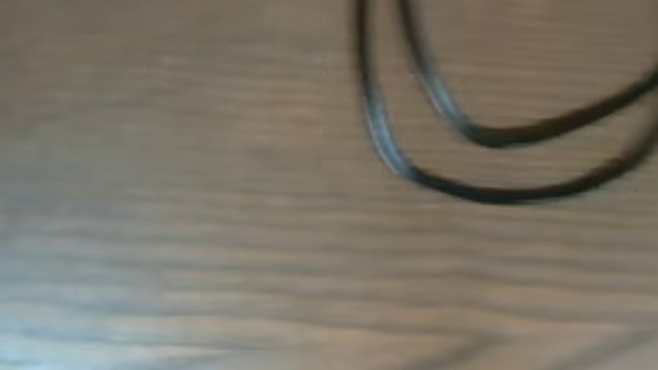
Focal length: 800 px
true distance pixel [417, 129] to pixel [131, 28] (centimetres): 11.1
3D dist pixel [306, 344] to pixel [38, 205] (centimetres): 10.7
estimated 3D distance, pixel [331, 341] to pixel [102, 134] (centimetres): 11.1
